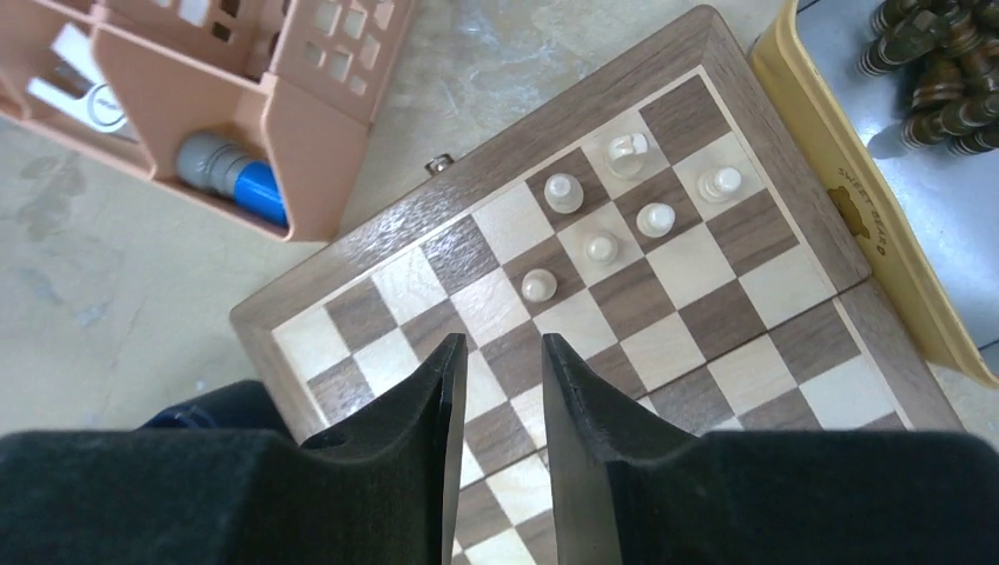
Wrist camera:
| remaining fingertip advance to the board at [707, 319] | 2.2in. |
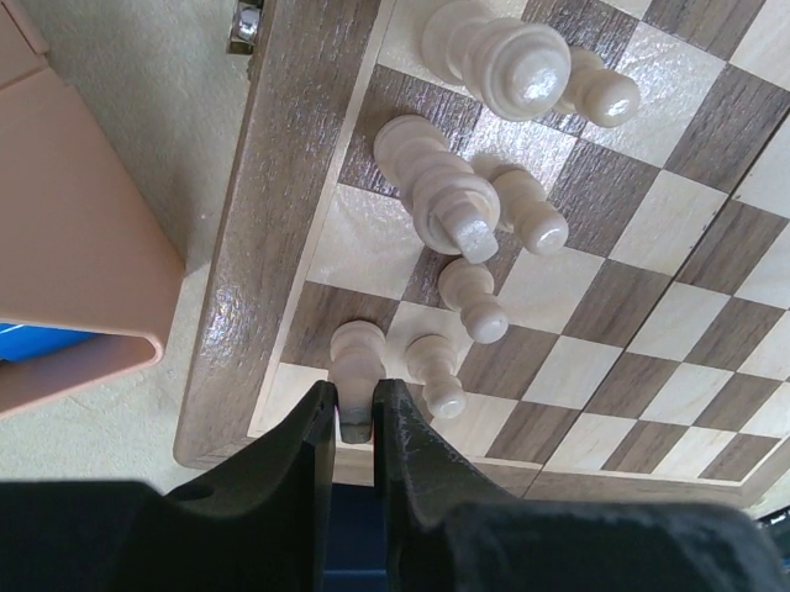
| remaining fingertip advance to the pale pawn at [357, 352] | 0.4in. |
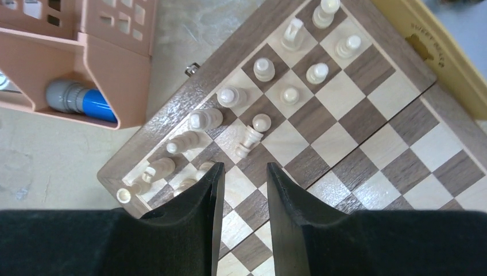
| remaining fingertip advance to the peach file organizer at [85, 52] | 2.5in. |
